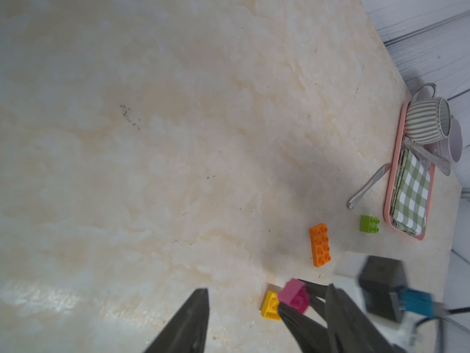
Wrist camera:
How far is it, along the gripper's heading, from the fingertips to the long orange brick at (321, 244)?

Something like 0.205 m.

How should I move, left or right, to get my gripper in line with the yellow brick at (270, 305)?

Right.

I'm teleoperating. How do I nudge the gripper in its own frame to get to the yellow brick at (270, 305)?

In the end effector's frame, the offset from the fingertips to the yellow brick at (270, 305) is 0.011 m to the right, 0.201 m down and 0.127 m forward.

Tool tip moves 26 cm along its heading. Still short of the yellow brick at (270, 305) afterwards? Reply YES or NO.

NO

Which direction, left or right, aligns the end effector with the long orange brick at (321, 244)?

The long orange brick at (321, 244)? right.

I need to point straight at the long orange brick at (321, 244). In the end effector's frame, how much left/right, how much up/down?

Move the gripper 0.098 m to the right and 0.168 m down.

